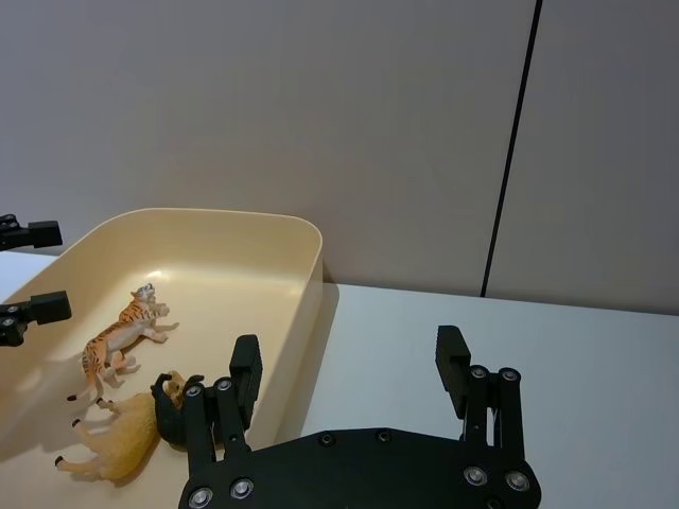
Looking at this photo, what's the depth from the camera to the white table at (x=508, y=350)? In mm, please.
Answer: Approx. 381 mm
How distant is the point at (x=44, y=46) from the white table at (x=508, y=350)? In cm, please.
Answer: Approx. 49.3 cm
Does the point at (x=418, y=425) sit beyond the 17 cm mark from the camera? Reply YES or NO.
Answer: YES
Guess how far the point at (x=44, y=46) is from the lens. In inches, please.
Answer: Approx. 14.2 in
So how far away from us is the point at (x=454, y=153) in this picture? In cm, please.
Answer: Approx. 34.5 cm
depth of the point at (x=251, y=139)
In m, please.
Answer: Approx. 0.378 m
